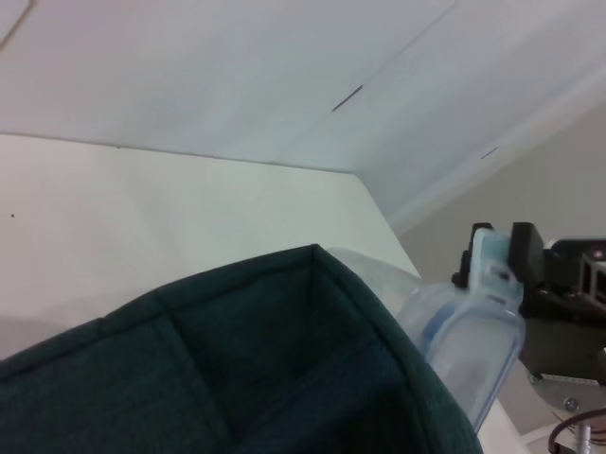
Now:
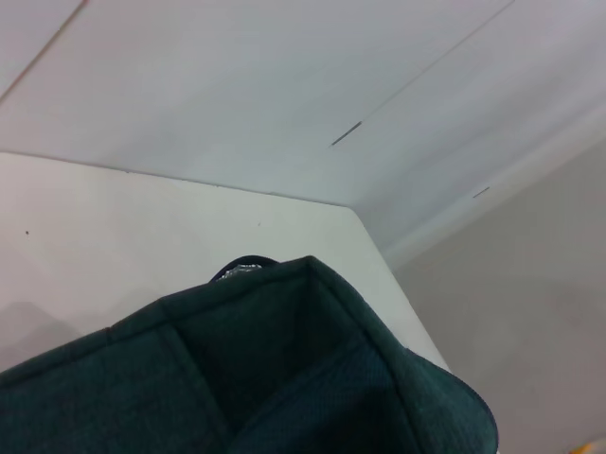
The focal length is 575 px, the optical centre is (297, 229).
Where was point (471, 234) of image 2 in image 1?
[477, 195]
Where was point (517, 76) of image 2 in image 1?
[525, 31]
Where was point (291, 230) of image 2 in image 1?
[293, 200]
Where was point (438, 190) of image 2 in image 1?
[444, 153]
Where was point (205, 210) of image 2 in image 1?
[204, 184]
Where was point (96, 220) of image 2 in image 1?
[89, 200]
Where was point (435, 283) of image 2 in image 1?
[441, 246]
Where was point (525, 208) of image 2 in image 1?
[533, 167]
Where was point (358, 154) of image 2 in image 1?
[360, 120]
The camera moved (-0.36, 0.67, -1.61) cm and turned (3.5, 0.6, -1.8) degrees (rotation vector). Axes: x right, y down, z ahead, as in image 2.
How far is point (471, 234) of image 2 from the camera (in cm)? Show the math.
Match in image 1: (477, 195)
Lens distortion: small
Without the rotation = (477, 195) rotated by (-3.5, -0.6, 1.8) degrees = (471, 236)
Parallax in y = 236 - 234 = 2 px, too small to triangulate
Depth by eye ≈ 148.4 cm
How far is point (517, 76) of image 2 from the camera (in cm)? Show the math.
Match in image 1: (525, 31)
Lens distortion: small
Without the rotation = (525, 31) rotated by (-3.5, -0.6, 1.8) degrees = (519, 77)
Parallax in x = 519 - 517 = 2 px, too small to triangulate
Depth by eye ≈ 74.6 cm
